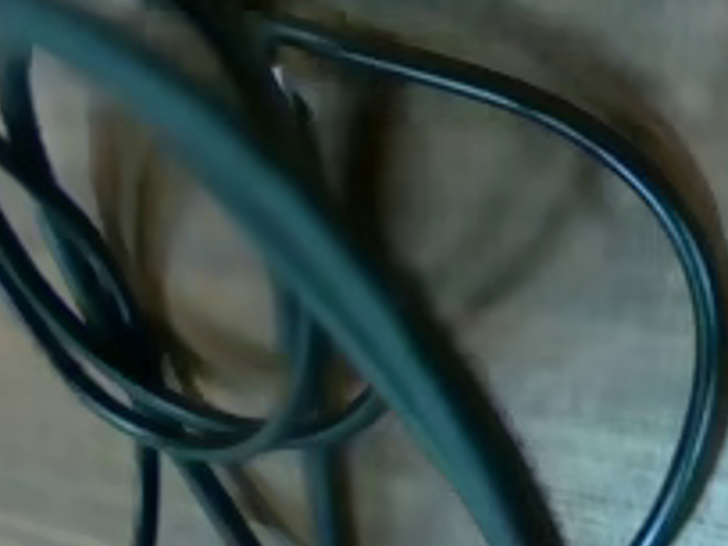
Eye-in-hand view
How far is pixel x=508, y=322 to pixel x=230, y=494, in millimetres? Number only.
59
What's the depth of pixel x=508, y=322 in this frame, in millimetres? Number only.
135
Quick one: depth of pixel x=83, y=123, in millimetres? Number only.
174
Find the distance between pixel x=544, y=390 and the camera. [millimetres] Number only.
134
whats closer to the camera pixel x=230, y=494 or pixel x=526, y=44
pixel x=526, y=44
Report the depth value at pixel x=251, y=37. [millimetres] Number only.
147
